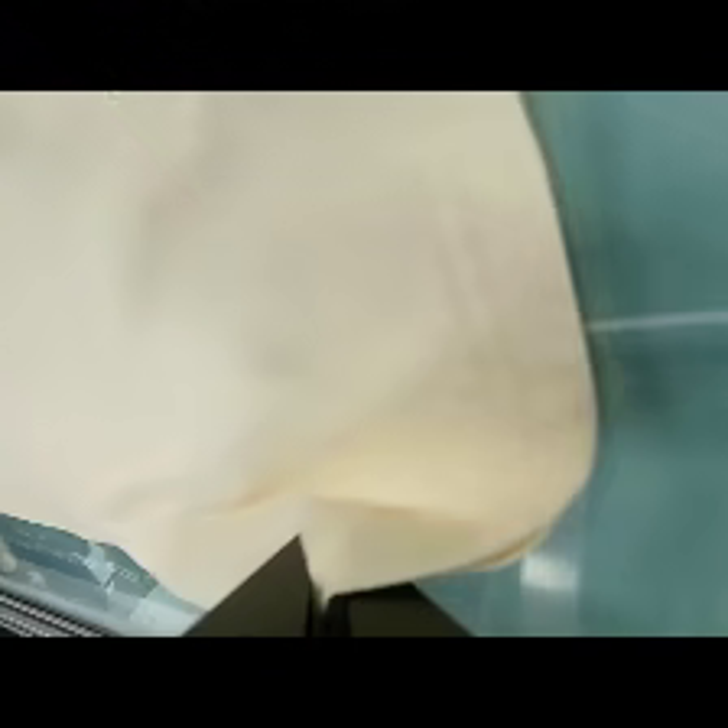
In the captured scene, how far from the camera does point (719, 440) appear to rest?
0.140 m

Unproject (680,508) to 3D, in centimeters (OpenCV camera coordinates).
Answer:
(7.6, 2.2, 15.5)

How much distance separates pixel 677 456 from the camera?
0.483 feet

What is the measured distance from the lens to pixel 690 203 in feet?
0.376

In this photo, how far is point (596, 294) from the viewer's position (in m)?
0.134

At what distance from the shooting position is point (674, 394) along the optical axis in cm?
13.9

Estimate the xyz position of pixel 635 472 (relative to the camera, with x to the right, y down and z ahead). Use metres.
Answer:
(0.067, 0.014, 0.156)

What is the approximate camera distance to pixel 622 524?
6.62 inches

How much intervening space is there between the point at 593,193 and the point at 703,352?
0.113ft

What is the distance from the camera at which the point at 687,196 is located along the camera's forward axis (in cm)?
11.4

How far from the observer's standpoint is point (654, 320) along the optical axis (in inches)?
5.16

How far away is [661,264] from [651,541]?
0.232 ft

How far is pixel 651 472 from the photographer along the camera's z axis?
154 mm

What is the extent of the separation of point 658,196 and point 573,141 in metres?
0.016

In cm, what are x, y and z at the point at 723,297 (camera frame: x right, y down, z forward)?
(6.6, -1.7, 12.1)
